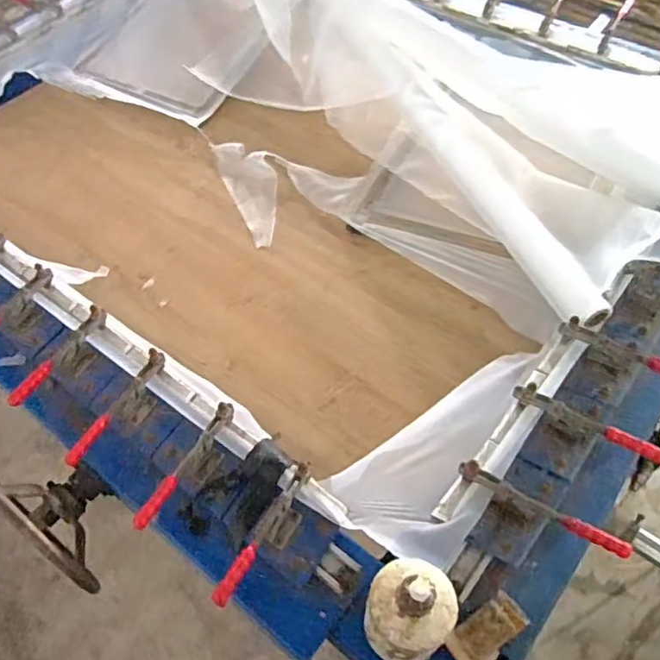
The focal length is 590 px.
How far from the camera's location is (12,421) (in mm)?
1724

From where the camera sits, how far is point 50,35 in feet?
5.206

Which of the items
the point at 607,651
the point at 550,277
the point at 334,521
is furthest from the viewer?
the point at 607,651

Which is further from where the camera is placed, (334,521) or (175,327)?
(175,327)

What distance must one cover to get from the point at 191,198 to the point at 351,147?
1.356 feet

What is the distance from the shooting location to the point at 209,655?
51.68 inches

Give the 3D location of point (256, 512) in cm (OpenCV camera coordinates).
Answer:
(-10.7, 26.2, 82.8)

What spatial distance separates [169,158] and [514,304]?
2.858ft

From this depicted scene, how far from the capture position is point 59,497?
889mm

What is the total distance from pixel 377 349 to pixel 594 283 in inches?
14.75

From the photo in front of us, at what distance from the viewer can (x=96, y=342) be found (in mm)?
963

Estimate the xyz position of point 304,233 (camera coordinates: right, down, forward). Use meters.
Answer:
(-0.057, -0.205, 1.261)

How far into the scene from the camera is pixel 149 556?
140.3 centimetres

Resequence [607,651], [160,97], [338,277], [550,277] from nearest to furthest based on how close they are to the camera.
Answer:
[550,277]
[338,277]
[607,651]
[160,97]

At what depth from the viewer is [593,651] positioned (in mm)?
1333

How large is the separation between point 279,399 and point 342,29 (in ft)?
3.222

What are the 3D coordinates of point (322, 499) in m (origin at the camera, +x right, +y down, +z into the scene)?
(-0.013, 0.237, 0.813)

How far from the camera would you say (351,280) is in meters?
1.201

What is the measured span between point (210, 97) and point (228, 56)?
0.171 meters

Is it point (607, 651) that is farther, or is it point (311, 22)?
point (311, 22)

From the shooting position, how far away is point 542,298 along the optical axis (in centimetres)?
103.9

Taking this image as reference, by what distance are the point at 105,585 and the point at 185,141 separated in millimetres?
1106

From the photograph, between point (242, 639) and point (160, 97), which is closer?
point (242, 639)
